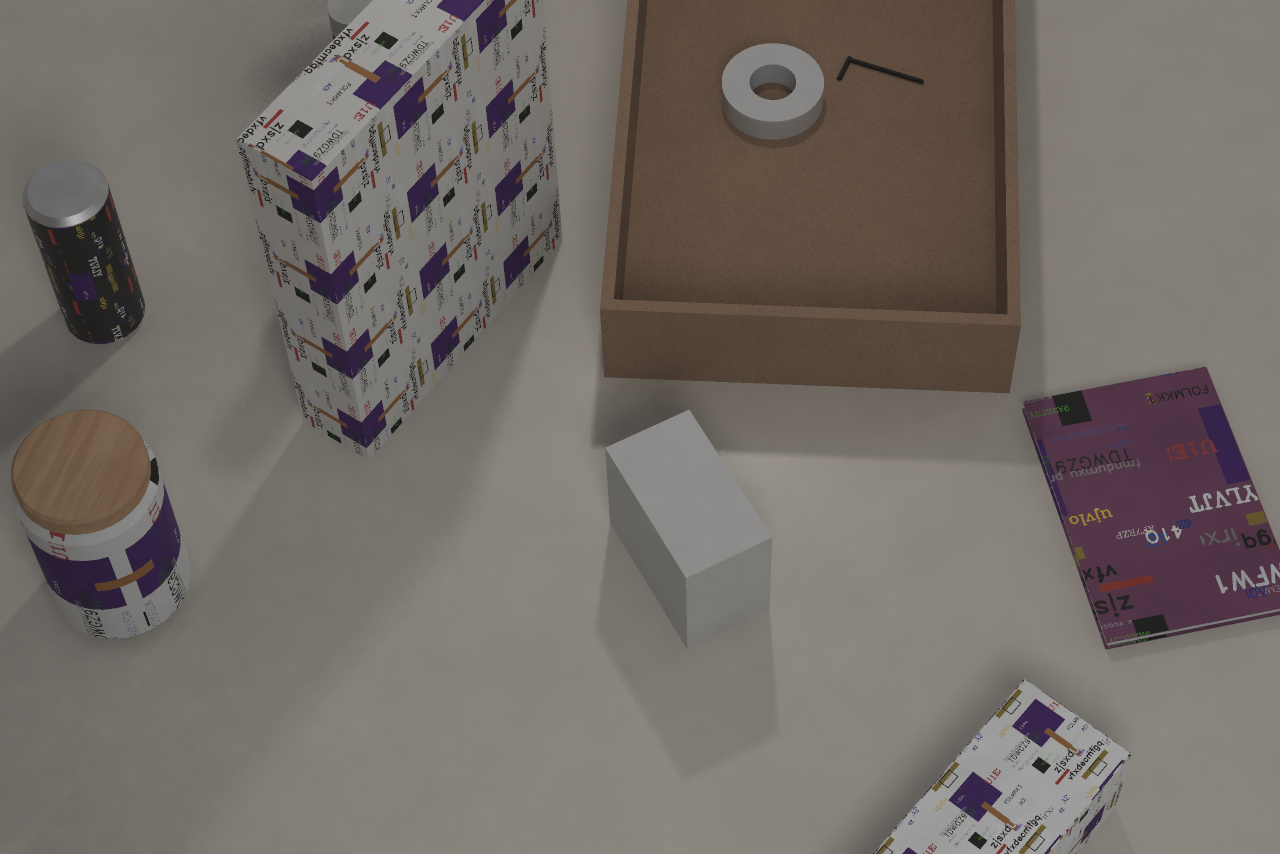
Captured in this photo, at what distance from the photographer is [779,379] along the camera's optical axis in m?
1.685

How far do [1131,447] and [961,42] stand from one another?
0.352 m

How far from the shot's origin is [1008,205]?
167.0 cm

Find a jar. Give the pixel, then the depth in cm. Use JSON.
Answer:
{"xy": [100, 523], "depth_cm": 149.2}

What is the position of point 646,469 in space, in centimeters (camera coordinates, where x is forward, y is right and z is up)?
(155.4, 0.4, -2.5)

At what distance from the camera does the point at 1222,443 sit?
1.646m

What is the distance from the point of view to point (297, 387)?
1648mm

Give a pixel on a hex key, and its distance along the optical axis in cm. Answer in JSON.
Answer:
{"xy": [876, 68], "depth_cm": 182.5}

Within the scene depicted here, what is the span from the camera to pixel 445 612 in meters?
1.604

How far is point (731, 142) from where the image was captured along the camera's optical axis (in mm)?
1795

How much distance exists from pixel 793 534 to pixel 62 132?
594mm

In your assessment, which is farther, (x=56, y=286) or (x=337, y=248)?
(x=56, y=286)

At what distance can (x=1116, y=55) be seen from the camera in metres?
1.834

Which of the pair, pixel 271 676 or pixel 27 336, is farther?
pixel 27 336

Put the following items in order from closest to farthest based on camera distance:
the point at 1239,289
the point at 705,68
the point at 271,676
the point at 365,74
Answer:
1. the point at 365,74
2. the point at 271,676
3. the point at 1239,289
4. the point at 705,68

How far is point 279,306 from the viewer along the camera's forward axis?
1.574 m

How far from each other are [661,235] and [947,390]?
222mm

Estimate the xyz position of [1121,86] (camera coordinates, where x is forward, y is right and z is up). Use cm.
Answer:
(181.8, 33.3, 23.5)

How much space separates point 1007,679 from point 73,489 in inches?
22.00
